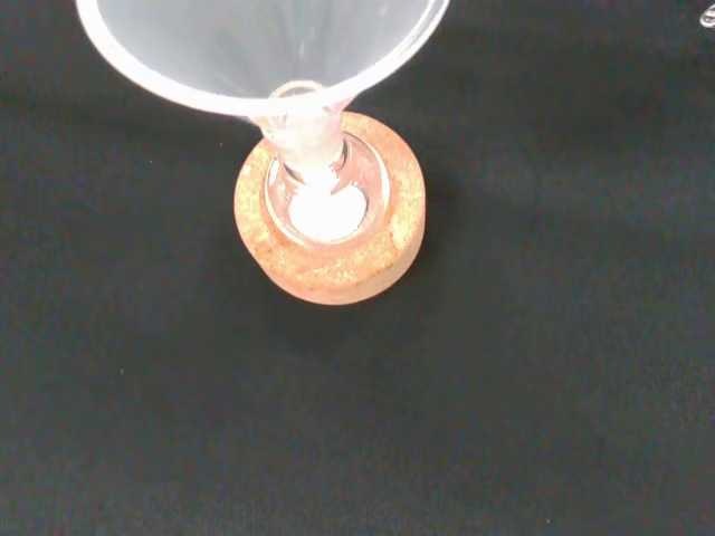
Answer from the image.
Along the camera's viewing axis, the spot at pixel (345,307) is 29.3 cm out.
The distance between the lens and the flask near (324,202) is 26.5 cm.
The 3D distance between the spot at pixel (515,36) and the flask near (324,202) comes to 13.8 cm.
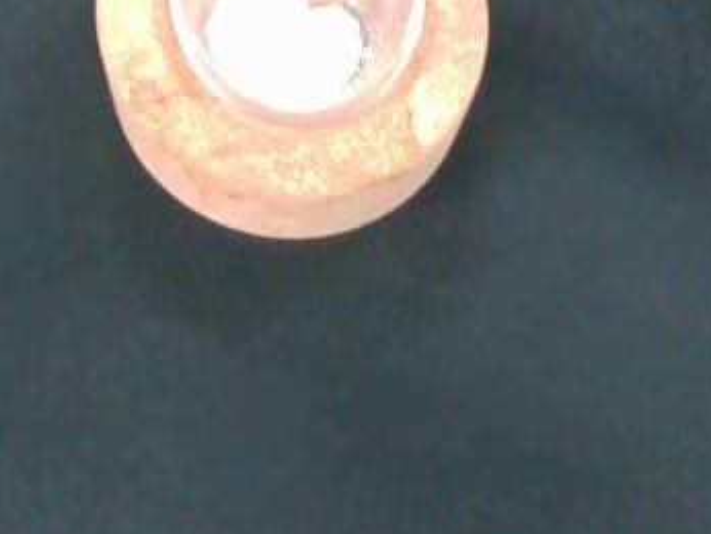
Along the camera's viewing axis, the spot at pixel (313,48) is 24.6 cm out.
The distance between the lens and the spot at pixel (109,99) is 27.5 cm.
The 3D distance between the spot at pixel (389,311) and the spot at pixel (196,107) comes to 6.0 cm.
